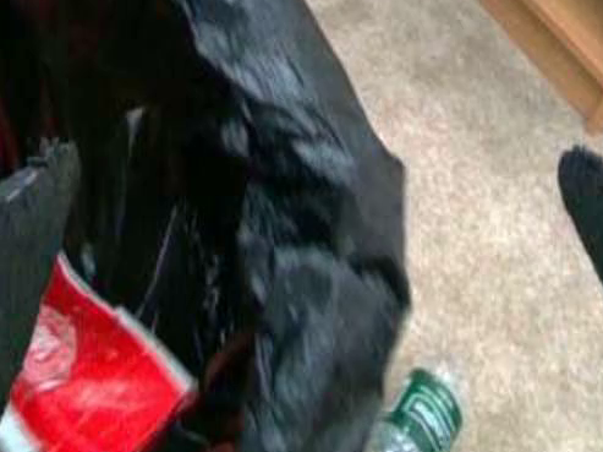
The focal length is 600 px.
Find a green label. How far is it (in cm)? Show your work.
Position in the image: (427, 413)
Endpoints: (407, 435), (453, 396)
Size in pixels = √((453 − 407)² + (435 − 396)²) = 60 px
Physical size ≈ 5.1 cm
Depth = focal length × physical size ÷ size in pixels = 600 × 5.1 ÷ 60 = 51.0 cm
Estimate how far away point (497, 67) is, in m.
0.901
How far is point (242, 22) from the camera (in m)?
0.197
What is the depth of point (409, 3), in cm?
94.2
